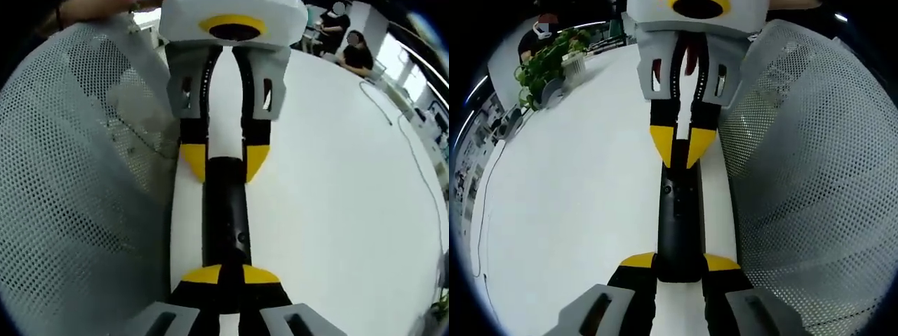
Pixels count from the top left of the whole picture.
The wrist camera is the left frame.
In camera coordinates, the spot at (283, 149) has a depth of 197 millimeters.
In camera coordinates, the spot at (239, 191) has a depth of 148 millimeters.
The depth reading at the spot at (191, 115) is 119 millimeters.
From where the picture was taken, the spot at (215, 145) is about 195 millimeters away.
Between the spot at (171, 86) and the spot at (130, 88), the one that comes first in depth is the spot at (171, 86).
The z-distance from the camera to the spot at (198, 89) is 109 millimeters.
